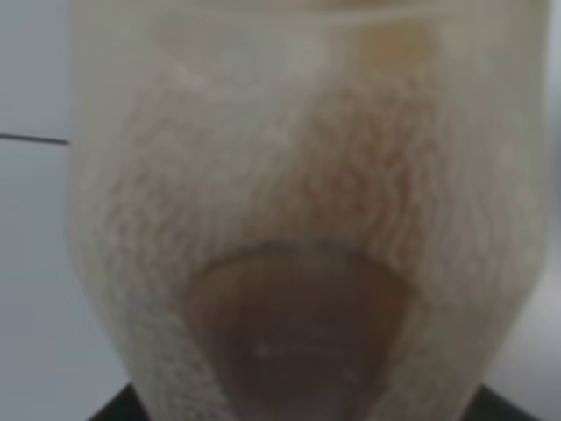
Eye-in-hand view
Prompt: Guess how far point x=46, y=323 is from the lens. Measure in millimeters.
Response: About 371 millimeters.

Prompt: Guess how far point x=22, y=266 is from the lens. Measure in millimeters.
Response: About 351 millimeters.

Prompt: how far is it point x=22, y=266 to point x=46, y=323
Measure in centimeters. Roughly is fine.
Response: About 5 centimeters.

